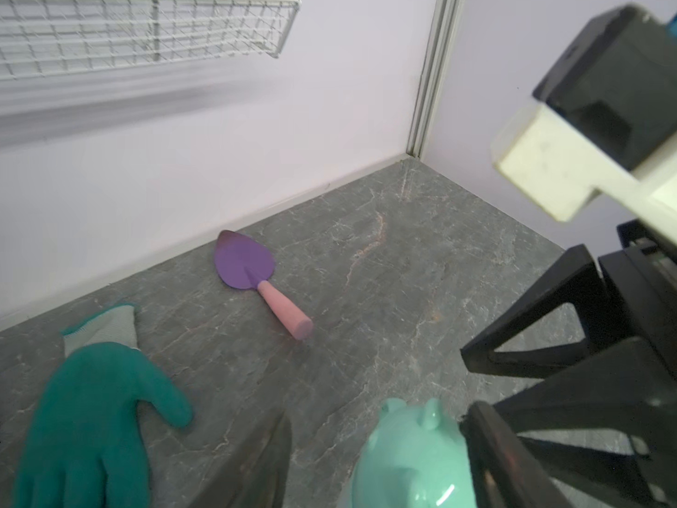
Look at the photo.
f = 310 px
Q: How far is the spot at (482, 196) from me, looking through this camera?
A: 25.6 inches
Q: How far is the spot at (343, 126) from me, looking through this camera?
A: 23.3 inches
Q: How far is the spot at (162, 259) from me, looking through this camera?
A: 18.3 inches
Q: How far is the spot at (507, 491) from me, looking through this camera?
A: 2.5 inches
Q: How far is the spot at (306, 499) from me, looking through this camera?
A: 11.2 inches
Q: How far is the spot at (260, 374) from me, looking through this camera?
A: 14.1 inches
